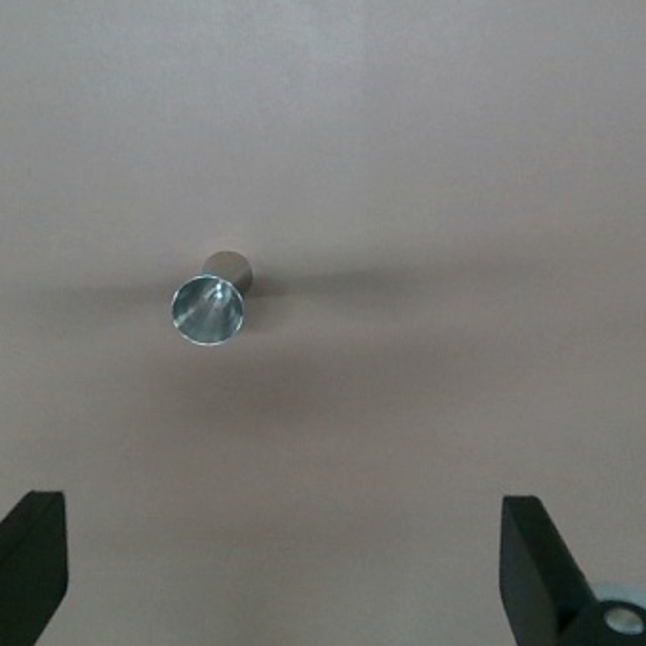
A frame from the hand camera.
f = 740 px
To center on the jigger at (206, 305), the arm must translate left.
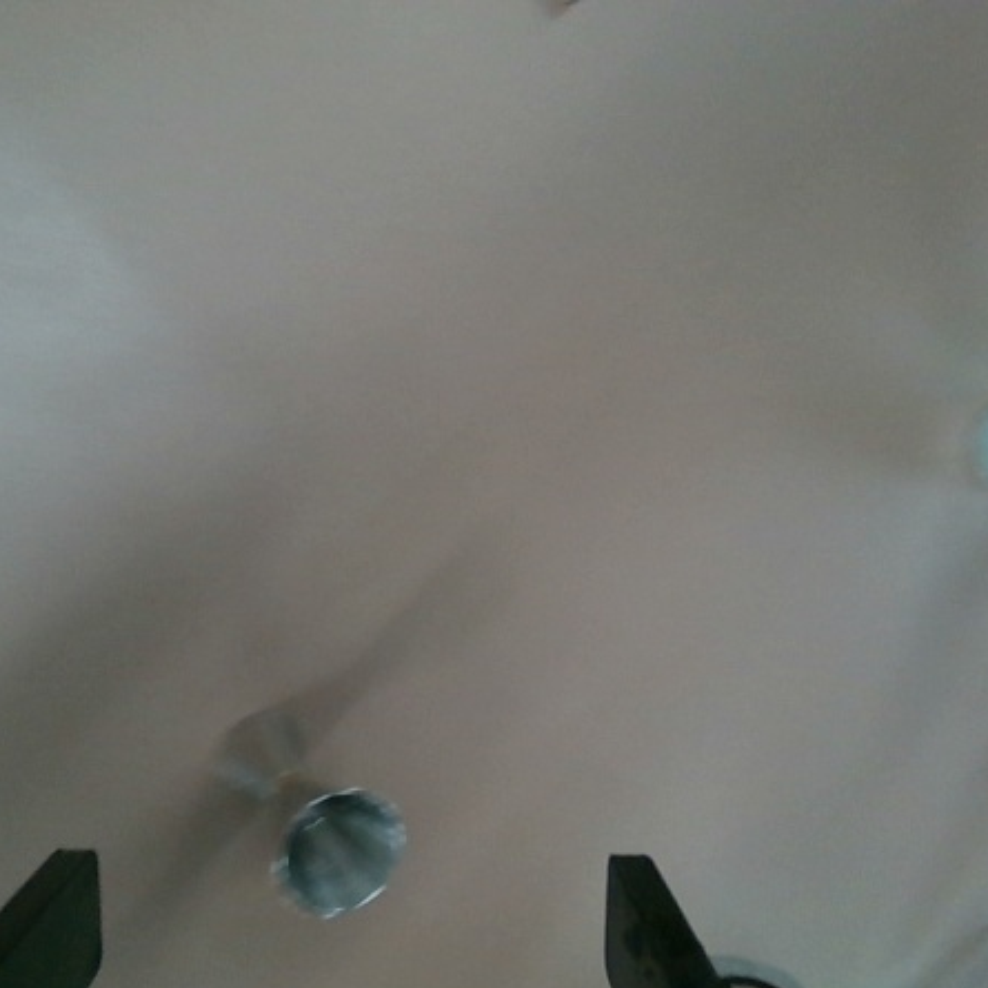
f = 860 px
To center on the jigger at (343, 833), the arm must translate left.
